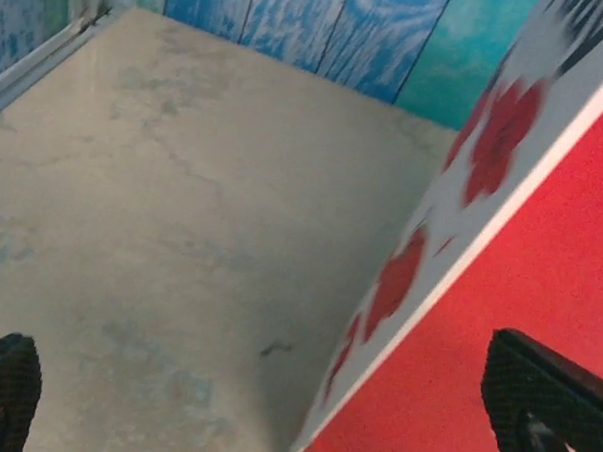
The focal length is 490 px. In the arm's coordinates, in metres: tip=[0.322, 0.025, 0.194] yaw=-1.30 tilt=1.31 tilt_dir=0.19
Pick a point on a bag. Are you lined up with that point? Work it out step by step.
Bag: at (558, 263)
Spot straight below the gripper: below the image
Offset right in the image ≈ 0.070 m
Offset up in the image ≈ 0.025 m
Image right, in the arm's axes = (cos(yaw), sin(yaw)) = (cos(-1.30), sin(-1.30)) = (0.267, -0.964)
Image up, in the arm's axes = (-sin(yaw), cos(yaw)) = (0.964, 0.267)
Move = offset right × image right + offset up × image up = 0.070 × (0.267, -0.964) + 0.025 × (0.964, 0.267) = (0.043, -0.061) m
New position = tip + move = (0.322, 0.025) + (0.043, -0.061) = (0.365, -0.036) m
Length of the move = √(0.043² + (-0.061)²) = 0.075 m
Lined up (within 0.02 m)? 0.075 ≥ 0.02, so no
